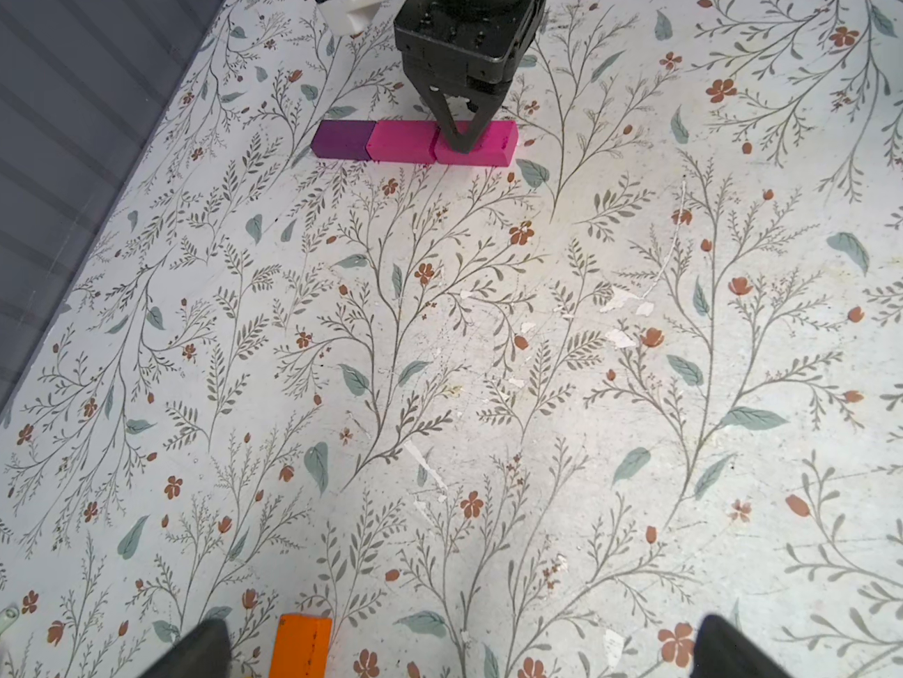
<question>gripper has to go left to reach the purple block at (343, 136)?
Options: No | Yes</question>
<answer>Yes</answer>
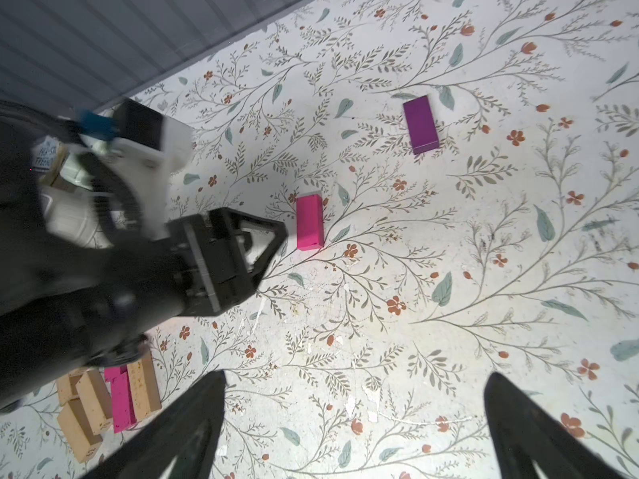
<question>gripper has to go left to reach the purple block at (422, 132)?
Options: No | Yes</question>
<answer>No</answer>
